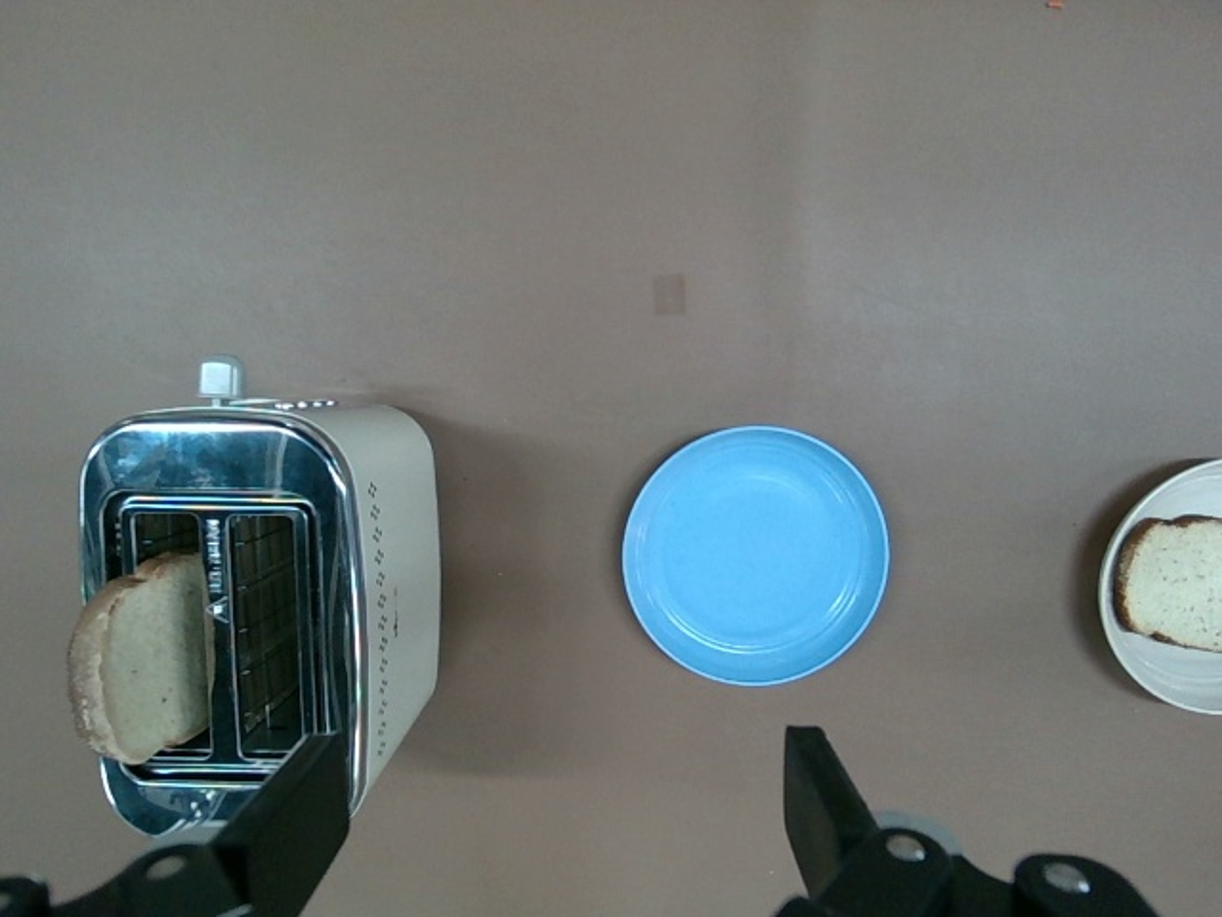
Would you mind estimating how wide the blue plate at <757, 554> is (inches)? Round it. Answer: 8
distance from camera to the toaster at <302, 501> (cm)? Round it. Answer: 39
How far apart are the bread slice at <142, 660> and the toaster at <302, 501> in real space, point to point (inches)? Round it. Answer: 4
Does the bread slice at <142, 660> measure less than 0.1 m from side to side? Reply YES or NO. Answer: YES.
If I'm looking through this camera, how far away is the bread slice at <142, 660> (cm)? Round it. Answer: 38
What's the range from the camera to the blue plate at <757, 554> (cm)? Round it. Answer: 57
